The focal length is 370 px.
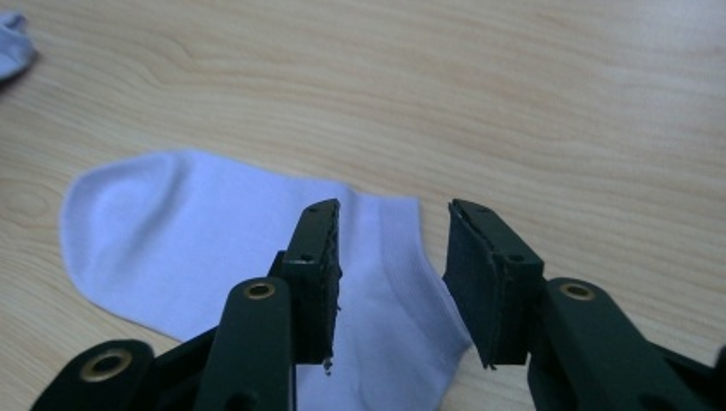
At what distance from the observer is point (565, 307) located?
0.063 m

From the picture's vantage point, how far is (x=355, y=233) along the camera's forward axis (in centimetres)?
15.8

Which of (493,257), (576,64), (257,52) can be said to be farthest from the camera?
(257,52)

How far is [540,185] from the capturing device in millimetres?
165

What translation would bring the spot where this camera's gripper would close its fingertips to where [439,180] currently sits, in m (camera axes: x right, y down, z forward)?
(0.026, -0.018, 0.058)

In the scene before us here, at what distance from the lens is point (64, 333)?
0.482 ft

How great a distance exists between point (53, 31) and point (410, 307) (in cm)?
30.4

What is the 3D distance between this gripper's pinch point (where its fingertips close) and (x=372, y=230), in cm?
4.6

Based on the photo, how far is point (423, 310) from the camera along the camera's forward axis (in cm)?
13.6

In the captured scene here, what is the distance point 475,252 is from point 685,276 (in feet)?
0.376

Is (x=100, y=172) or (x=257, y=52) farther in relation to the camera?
(x=257, y=52)

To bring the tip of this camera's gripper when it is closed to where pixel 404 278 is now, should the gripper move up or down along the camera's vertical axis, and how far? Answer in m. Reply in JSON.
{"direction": "down", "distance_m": 0.021}

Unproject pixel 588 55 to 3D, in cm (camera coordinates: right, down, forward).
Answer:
(12.5, -8.3, 20.5)

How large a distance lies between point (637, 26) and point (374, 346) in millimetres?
234

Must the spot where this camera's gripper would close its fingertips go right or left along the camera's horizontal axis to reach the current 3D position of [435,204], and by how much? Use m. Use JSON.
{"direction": "right", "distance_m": 0.024}

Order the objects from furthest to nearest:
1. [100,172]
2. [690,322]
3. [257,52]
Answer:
[257,52], [100,172], [690,322]

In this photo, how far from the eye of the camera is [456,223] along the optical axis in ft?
0.306

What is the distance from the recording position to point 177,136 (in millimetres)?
197

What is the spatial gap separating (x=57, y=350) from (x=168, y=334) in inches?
1.78

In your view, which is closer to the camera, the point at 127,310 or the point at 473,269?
the point at 473,269

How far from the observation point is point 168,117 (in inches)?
8.05

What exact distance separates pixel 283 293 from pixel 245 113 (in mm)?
157

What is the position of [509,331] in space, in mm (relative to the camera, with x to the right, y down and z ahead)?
(29, 25, 74)

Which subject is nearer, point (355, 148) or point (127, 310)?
point (127, 310)

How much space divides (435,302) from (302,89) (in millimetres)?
137

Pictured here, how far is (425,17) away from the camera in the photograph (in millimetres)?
233

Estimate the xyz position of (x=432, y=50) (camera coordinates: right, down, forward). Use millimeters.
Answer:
(41, -90, 217)
